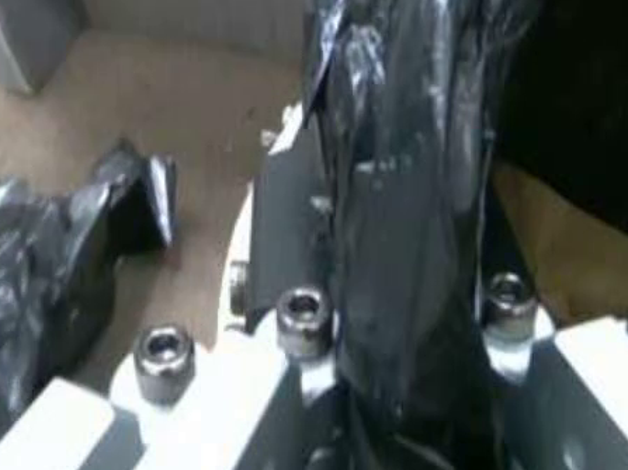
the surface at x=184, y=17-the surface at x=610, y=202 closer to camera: the surface at x=610, y=202
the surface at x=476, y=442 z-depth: 9 cm
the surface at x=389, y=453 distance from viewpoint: 10 cm
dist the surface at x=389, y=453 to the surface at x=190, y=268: 53 cm
